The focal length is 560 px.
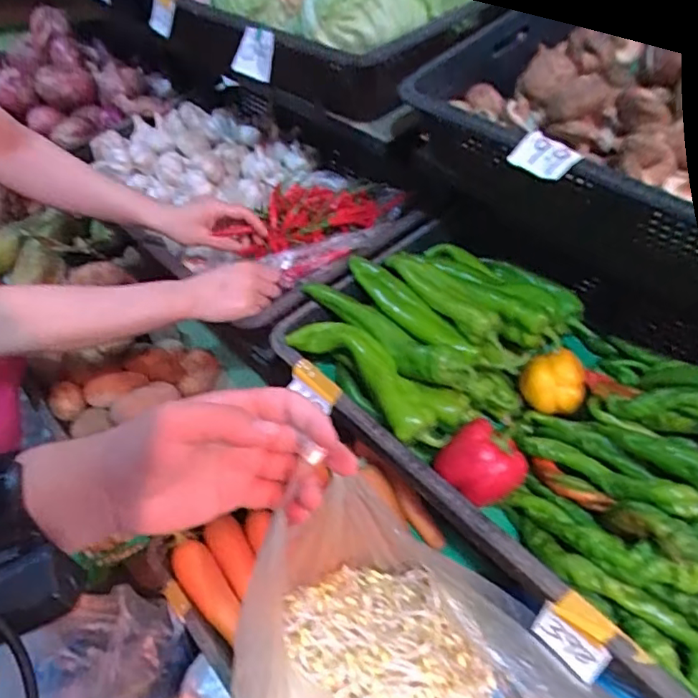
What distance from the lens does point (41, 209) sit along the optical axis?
1.284 meters

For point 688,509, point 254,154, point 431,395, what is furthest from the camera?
point 254,154

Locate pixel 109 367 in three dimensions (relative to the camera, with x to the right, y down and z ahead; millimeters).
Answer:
(-407, 31, 947)

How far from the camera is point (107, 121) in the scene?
1.052 metres

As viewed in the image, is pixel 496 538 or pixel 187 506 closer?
pixel 187 506

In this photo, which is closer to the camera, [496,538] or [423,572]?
[496,538]

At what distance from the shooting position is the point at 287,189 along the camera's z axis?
2.658ft

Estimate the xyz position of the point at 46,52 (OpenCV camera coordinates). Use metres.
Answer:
(-0.611, -0.600, 1.130)

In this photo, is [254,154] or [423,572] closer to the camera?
[423,572]

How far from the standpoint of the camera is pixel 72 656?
3.466ft

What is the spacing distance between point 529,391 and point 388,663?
12.31 inches

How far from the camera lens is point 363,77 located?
62.2 centimetres

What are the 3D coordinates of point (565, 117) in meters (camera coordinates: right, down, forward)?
(0.214, -0.228, 0.550)

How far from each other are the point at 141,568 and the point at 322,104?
1.203 metres

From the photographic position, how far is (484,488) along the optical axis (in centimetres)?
52.8

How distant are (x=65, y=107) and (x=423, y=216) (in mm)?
801

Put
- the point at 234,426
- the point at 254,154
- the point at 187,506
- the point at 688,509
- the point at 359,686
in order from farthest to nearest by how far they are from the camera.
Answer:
the point at 254,154 → the point at 359,686 → the point at 688,509 → the point at 187,506 → the point at 234,426

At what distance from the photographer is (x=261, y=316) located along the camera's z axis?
689 millimetres

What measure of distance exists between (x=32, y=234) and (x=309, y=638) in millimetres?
837

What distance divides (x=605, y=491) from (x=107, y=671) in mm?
967

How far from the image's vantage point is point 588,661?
462 mm

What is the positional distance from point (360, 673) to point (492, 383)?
324mm

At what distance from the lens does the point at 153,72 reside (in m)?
1.069
